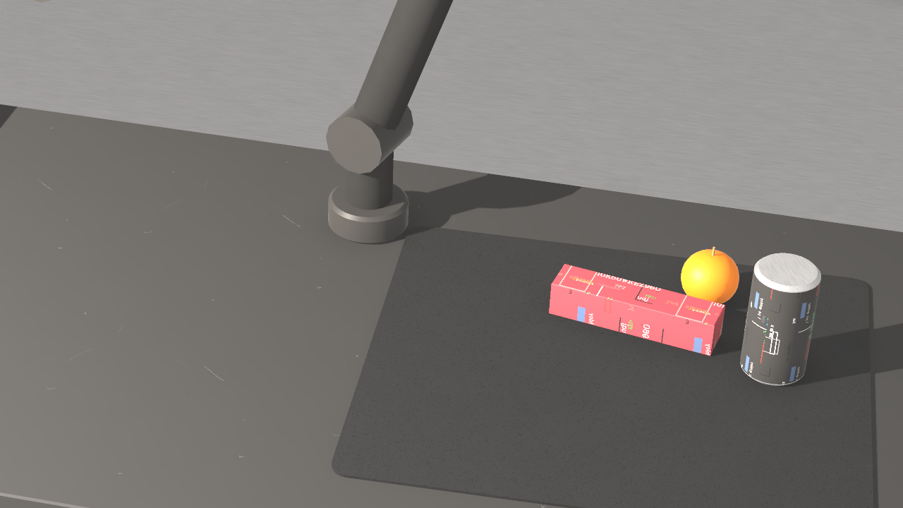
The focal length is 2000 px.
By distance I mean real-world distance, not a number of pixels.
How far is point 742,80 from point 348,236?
218.6 centimetres

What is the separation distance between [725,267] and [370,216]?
38.9 cm

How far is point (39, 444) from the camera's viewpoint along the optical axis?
189.7 cm

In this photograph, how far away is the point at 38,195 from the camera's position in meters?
2.258

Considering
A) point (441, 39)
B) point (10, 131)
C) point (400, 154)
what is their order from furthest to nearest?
point (441, 39) > point (400, 154) > point (10, 131)

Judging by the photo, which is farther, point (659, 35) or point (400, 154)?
point (659, 35)

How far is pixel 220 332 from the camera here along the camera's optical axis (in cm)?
205.6

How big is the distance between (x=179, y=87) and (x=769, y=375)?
2.326 metres

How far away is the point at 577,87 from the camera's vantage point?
4179 mm

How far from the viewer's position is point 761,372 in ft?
6.579

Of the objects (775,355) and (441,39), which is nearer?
(775,355)

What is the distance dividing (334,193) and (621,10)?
2.363 m

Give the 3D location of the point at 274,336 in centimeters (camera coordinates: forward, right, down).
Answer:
(205.4, -18.2, 8.5)

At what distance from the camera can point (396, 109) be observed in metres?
2.121

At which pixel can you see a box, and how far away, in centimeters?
[637,309], 205.6 centimeters

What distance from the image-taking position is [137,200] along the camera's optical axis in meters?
2.259

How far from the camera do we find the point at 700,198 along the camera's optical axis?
383.3 centimetres

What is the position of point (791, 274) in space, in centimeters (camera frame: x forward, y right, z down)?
(196.3, 33.4, 2.0)
